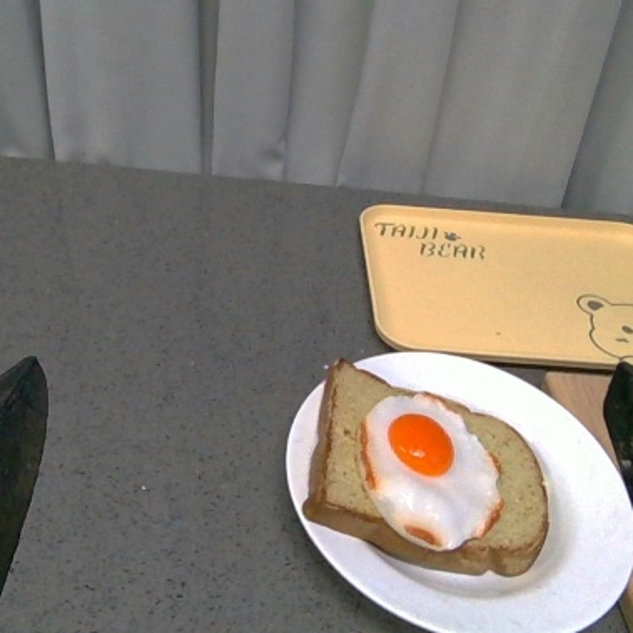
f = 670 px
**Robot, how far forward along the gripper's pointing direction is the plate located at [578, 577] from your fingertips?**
14.1 centimeters

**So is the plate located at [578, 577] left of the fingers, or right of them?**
right

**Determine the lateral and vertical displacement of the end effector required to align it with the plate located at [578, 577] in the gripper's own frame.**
16.0 centimeters to the right, 25.5 centimeters down

